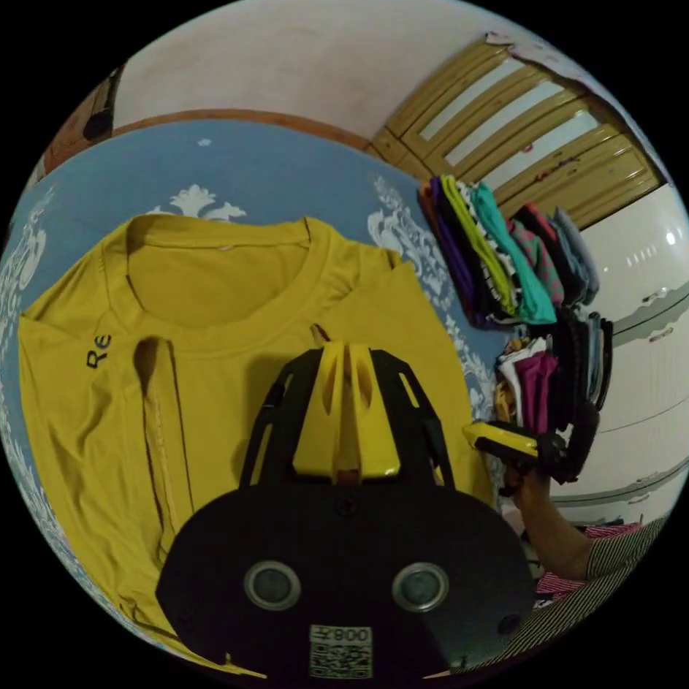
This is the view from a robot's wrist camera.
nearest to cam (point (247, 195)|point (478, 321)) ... point (247, 195)
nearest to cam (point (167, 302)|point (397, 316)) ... point (167, 302)
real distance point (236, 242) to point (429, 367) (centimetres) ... 43.3
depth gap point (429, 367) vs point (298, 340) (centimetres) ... 12.6
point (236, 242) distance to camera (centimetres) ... 28.5
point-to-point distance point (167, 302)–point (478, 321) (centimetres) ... 73.5
